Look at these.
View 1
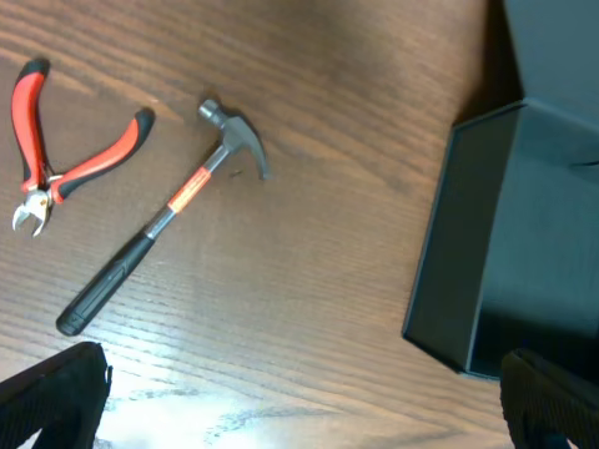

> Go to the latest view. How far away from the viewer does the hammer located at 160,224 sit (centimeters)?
27.8
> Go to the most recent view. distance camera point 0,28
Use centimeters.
26.0
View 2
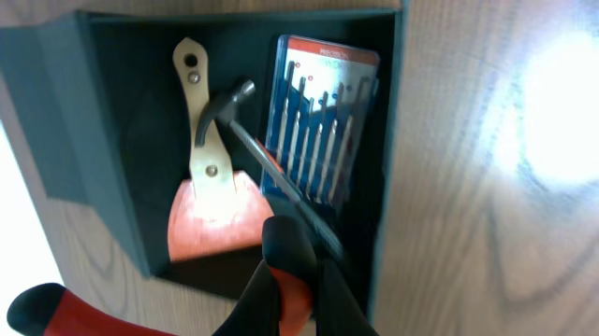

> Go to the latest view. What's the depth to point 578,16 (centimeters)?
16.9
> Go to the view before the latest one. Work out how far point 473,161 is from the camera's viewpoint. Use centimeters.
29.5
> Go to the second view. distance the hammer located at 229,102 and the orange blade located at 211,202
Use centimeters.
8.6
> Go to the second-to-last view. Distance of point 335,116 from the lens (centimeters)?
31.3
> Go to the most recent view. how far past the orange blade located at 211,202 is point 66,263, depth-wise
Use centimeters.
17.1
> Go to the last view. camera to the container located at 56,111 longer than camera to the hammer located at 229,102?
yep
